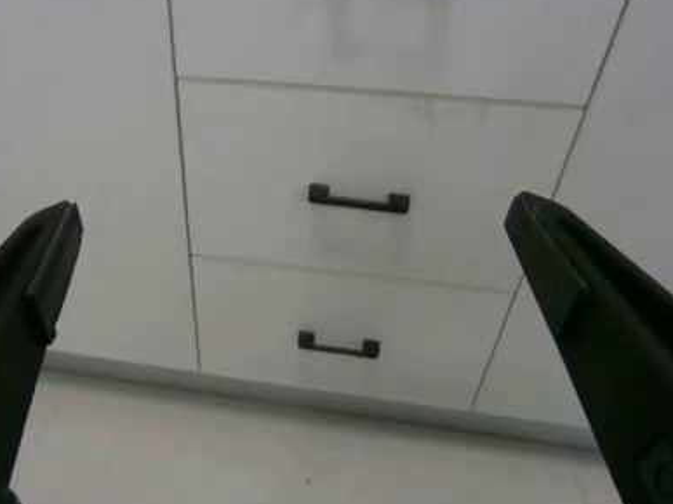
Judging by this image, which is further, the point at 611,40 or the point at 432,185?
the point at 432,185

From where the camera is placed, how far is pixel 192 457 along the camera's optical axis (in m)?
0.778

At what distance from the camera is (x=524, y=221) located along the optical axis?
0.426 ft

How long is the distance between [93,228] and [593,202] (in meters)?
0.531

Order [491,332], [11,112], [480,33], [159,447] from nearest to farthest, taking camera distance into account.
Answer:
1. [480,33]
2. [11,112]
3. [491,332]
4. [159,447]

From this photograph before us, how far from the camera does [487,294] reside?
2.155ft

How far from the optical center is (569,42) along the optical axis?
0.495 m

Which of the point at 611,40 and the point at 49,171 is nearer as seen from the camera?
the point at 611,40

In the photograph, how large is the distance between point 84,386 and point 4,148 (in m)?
0.408

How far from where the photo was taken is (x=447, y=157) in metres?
0.561

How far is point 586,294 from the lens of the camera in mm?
108

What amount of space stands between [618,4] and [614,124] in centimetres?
10.3

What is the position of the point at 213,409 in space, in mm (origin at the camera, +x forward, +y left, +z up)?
(832, 185, -234)

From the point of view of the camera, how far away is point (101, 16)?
0.499 m

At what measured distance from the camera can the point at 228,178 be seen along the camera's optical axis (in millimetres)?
587

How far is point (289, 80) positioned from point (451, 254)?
0.250 meters

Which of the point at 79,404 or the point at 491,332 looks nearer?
the point at 491,332

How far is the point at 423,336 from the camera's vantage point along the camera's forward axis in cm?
70.1

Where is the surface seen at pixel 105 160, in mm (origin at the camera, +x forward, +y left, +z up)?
(586, 249, 98)

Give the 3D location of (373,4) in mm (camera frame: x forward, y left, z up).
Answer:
(483, -29, 206)

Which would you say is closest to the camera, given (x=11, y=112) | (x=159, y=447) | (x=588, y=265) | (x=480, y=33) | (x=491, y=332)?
(x=588, y=265)

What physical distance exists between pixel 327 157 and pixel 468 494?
0.504 m

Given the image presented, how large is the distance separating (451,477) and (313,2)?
63.0 cm
